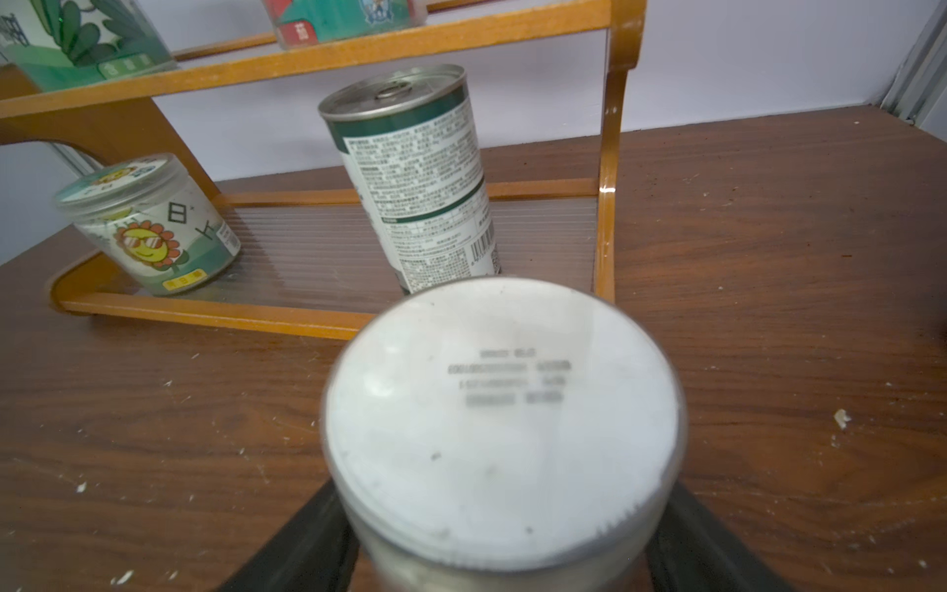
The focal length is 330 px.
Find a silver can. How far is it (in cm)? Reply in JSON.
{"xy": [399, 120], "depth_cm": 14.8}
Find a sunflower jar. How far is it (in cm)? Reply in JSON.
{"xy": [139, 206], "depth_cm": 25.6}
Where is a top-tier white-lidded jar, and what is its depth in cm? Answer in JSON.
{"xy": [504, 418], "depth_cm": 6.8}
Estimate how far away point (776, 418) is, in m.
0.17
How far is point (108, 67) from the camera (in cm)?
22.0
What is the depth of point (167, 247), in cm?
27.6
